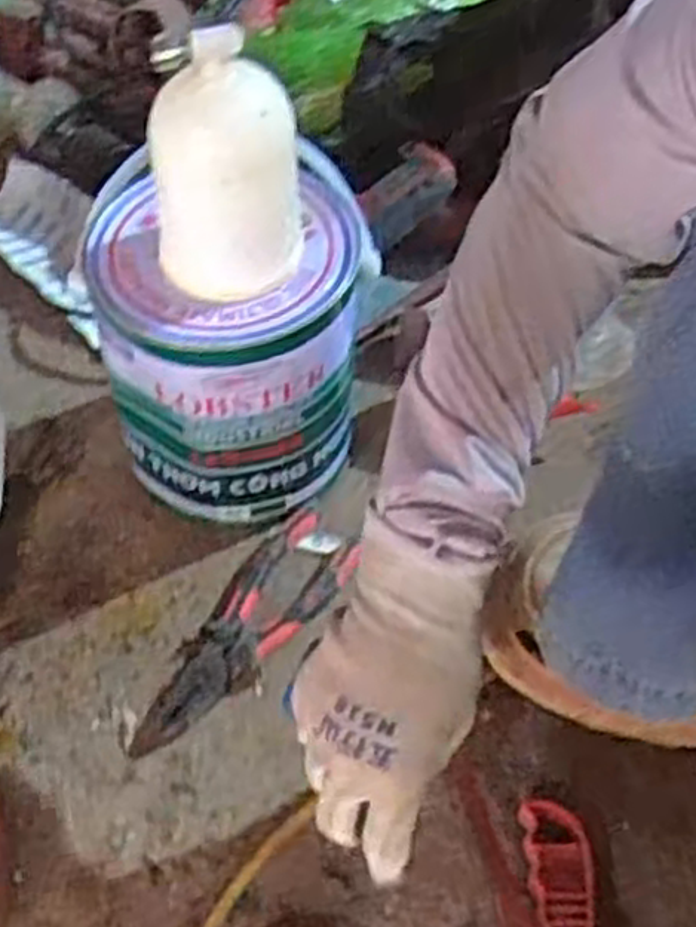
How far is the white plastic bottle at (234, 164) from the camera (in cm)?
57.1
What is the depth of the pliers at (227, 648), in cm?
67.8
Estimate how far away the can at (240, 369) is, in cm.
69.5
